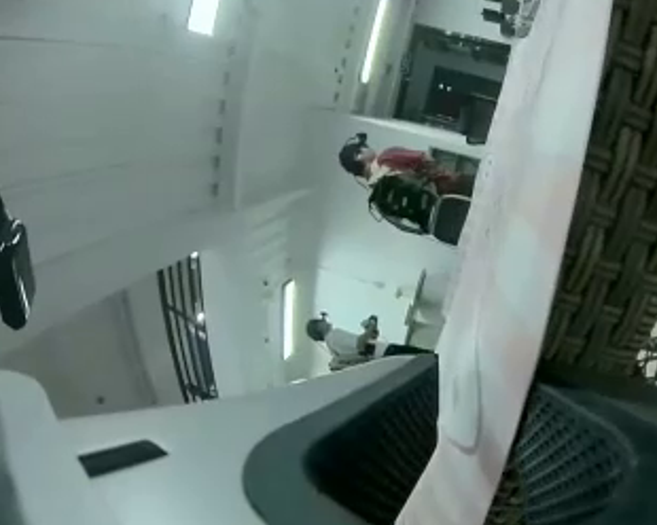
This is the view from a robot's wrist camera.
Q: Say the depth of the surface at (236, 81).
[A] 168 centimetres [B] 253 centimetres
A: B
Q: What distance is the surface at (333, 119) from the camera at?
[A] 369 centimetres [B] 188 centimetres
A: A
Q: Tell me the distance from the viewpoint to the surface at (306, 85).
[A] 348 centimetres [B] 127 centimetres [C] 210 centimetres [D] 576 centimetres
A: A
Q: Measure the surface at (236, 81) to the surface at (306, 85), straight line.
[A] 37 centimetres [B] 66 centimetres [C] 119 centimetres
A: C
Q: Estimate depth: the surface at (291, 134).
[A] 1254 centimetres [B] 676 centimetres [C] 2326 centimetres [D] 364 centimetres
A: D
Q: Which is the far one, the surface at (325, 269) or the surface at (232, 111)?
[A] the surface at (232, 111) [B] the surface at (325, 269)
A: B
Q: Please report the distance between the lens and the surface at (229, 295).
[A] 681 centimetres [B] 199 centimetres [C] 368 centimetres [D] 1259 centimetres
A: C
